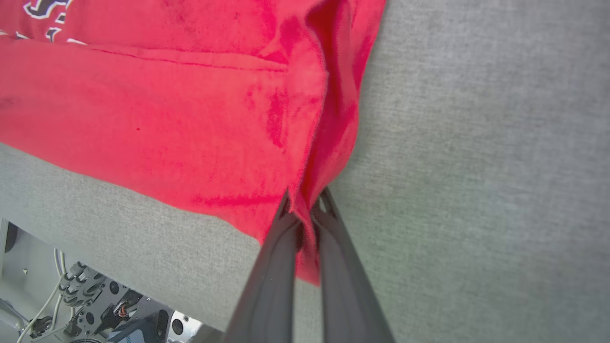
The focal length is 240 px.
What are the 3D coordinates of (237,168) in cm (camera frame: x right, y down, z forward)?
(-3.7, 0.0, 13.1)

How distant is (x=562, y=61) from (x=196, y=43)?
0.177 metres

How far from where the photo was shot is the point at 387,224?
0.112 m

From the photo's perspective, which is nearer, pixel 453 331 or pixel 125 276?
pixel 453 331

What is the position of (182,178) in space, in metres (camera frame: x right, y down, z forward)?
(-0.074, 0.006, 0.141)

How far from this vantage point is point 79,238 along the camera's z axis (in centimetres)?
18.1

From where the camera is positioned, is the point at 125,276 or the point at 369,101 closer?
the point at 369,101

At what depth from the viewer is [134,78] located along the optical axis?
137 mm

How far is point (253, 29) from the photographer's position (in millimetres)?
122

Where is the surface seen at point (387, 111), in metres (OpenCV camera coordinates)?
(0.039, -0.027, 0.108)

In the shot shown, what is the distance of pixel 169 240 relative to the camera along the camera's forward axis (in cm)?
15.1

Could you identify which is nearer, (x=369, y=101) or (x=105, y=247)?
(x=369, y=101)

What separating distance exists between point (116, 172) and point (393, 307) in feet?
0.616

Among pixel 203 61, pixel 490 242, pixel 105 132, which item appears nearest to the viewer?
pixel 490 242

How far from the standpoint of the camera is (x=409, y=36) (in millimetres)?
105

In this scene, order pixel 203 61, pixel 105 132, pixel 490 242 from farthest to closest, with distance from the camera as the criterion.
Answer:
pixel 105 132
pixel 203 61
pixel 490 242

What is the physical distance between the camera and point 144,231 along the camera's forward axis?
15.6cm

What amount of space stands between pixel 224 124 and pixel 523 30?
0.476 feet

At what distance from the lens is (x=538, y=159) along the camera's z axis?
0.095 meters

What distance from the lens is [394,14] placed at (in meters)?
0.106

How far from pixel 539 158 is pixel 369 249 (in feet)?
0.273

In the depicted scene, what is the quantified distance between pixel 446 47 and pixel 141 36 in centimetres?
17.3

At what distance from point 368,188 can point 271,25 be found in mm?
96
